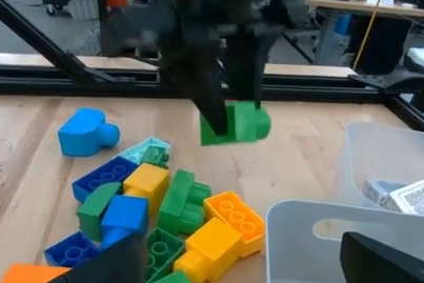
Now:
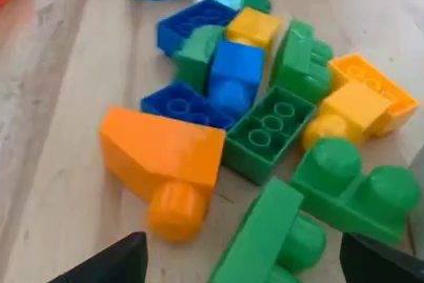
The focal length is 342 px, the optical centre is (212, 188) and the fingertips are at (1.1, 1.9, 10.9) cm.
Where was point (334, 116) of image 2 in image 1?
[193, 251]
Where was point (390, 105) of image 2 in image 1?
[243, 235]
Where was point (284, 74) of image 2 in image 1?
[161, 217]
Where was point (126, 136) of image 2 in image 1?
out of view
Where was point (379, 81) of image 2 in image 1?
[244, 212]
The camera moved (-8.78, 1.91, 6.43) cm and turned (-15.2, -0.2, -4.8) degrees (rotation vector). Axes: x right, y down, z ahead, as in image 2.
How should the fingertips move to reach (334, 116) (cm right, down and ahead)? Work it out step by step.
Same point in image 1: (193, 251)
Lens distortion: small
Without the rotation = (193, 251) rotated by (15.2, 0.2, 4.8) degrees = (193, 158)
Parallax in x = 193 − 334 = -141 px
Pixels from centre = 193 − 212 = -19 px
Depth = (focal length × move right − pixels from centre × move ahead) ÷ parallax = (342 × (-8.78) − (-19) × 6.43) ÷ (-141) = (-3002.76 − (-122.17)) ÷ (-141) = -2880.59 ÷ (-141) = 20.4 cm
Right of the camera = (x − centre x) × depth ÷ focal length = (334 − 212) × 20.4 ÷ 342 = 7.3 cm
Down from the camera = (y − centre y) × depth ÷ focal length = (116 − 188) × 20.4 ÷ 342 = -4.3 cm
Offset = (right, down, depth) − fingertips = (7.3, -4.3, 20.4) − (1.1, 1.9, 10.9) = (6.2, -6.2, 9.5) cm
Between the fingers? no
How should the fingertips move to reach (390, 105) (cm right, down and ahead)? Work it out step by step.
Same point in image 1: (243, 235)
Lens distortion: small
Without the rotation = (243, 235) rotated by (15.2, 0.2, 4.8) degrees = (244, 146)
Parallax in x = 244 − 390 = -146 px
Pixels from centre = 244 − 212 = 32 px
Depth = (focal length × move right − pixels from centre × move ahead) ÷ parallax = (342 × (-8.78) − 32 × 6.43) ÷ (-146) = (-3002.76 − 205.76) ÷ (-146) = -3208.52 ÷ (-146) = 22.0 cm
Right of the camera ≈ 11.6 cm
Down from the camera ≈ -5.3 cm
Offset = (right, down, depth) − fingertips = (11.6, -5.3, 22.0) − (1.1, 1.9, 10.9) = (10.5, -7.2, 11.1) cm
Between the fingers? no
